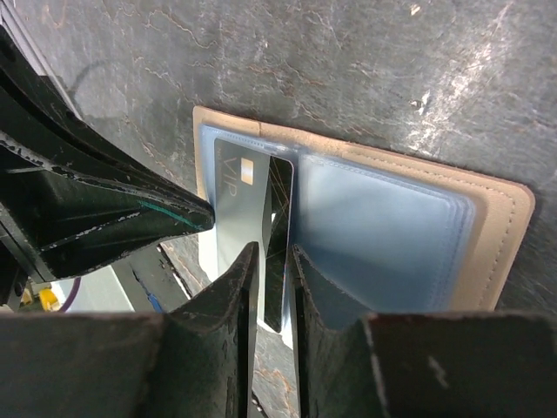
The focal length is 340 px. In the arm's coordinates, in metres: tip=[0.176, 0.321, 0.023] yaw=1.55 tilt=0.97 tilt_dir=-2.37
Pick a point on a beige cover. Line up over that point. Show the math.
Beige cover: pixel (503, 202)
Spot straight below the gripper: (275, 249)
Gap right in the image ≈ 0.081 m
Gap up in the image ≈ 0.035 m
Image right, in the arm's axes = (cos(yaw), sin(yaw)) = (cos(1.55), sin(1.55)) = (0.021, 1.000)
Image up, in the arm's axes = (-sin(yaw), cos(yaw)) = (-1.000, 0.021)
Move = gap right × image right + gap up × image up = 0.081 × (0.021, 1.000) + 0.035 × (-1.000, 0.021) = (-0.033, 0.082) m
Target = tip + move = (0.176, 0.321) + (-0.033, 0.082) = (0.143, 0.403) m
Length of the move = √((-0.033)² + 0.082²) = 0.088 m
Lined up before moving (within 0.02 m)? 0.088 ≥ 0.02, so no
